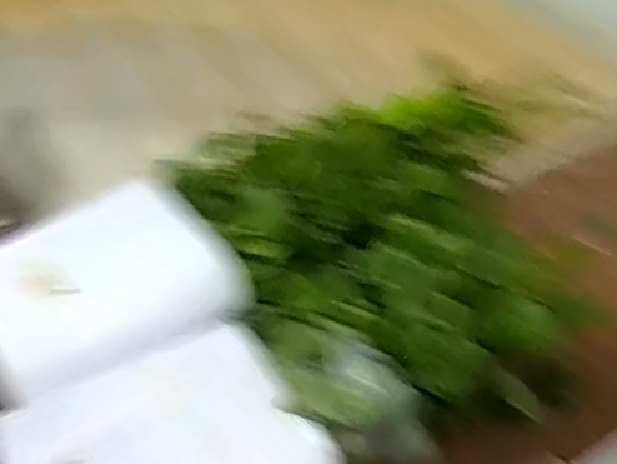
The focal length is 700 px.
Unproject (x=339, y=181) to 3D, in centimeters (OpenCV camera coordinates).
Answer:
(3.3, -5.4, 75.1)

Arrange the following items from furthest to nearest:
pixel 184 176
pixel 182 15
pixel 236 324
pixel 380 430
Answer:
1. pixel 182 15
2. pixel 184 176
3. pixel 236 324
4. pixel 380 430

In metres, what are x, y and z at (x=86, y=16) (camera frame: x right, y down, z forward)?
(-0.459, -0.445, 1.417)

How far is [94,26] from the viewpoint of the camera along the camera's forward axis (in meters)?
1.439

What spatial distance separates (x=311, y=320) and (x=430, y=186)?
0.907 feet

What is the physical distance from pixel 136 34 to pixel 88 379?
1153 millimetres

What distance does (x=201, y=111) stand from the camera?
5.936 feet

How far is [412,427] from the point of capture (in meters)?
0.579

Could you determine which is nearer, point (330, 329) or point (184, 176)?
point (330, 329)

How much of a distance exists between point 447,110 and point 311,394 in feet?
1.280

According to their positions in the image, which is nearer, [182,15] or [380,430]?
[380,430]

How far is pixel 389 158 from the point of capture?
774 millimetres

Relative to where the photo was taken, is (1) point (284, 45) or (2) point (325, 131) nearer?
(2) point (325, 131)

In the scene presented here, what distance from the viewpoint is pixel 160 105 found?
173.2 cm

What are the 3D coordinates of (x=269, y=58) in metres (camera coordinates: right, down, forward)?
(-0.102, -0.451, 1.802)

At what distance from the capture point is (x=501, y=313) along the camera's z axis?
0.651m

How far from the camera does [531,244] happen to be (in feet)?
2.418

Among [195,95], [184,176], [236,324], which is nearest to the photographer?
[236,324]

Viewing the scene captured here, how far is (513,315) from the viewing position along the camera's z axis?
25.69 inches

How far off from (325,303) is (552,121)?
0.579 m

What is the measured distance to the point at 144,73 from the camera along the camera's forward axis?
1.641m

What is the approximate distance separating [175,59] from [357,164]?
103.9 centimetres

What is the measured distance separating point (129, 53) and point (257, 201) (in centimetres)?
102.8
